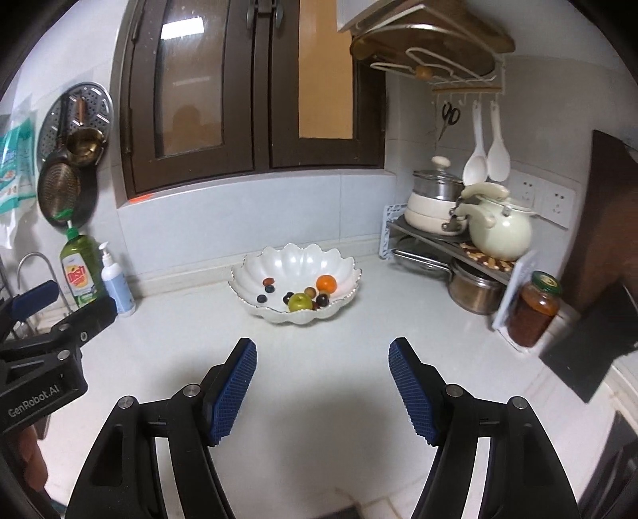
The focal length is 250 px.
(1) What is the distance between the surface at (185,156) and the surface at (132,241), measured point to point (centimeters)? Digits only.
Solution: 25.5
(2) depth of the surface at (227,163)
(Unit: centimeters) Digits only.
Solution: 55.5
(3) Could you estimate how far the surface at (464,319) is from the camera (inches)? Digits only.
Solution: 18.7
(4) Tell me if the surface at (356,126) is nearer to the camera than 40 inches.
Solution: Yes.
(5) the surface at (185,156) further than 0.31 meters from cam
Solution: Yes.
